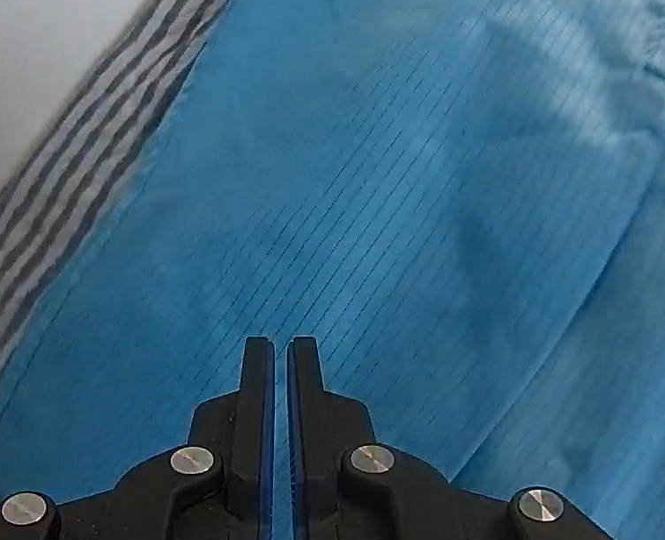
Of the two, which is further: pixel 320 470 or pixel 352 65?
pixel 352 65

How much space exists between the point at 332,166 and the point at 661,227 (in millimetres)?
139

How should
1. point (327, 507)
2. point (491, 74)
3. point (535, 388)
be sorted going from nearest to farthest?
point (327, 507) → point (535, 388) → point (491, 74)

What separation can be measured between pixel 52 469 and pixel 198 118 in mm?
201

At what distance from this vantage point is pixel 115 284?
258 millimetres

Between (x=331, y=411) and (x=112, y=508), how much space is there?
0.148 feet

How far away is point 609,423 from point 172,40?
33.8 cm

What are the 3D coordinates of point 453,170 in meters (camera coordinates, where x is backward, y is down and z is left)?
(-0.208, -0.038, -0.048)

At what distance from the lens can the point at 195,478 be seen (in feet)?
0.265

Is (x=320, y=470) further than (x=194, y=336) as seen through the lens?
No

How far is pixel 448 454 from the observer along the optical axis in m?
0.165

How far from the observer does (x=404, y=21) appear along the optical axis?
26.2cm

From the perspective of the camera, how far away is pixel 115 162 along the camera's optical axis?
0.302 meters

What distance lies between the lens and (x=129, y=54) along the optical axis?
0.350 metres

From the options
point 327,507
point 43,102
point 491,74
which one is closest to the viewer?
point 327,507

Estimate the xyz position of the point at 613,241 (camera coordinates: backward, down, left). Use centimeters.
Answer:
(-17.0, -0.8, -9.7)

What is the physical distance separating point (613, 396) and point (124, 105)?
31.7 cm

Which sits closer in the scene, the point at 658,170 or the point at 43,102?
the point at 658,170

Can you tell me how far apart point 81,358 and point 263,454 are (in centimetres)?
19.5

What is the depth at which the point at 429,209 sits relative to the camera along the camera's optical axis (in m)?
0.205

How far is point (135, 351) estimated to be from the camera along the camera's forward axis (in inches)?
9.47

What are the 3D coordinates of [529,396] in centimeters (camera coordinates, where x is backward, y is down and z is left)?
(-16.3, 4.1, -6.3)

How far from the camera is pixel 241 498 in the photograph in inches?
3.21
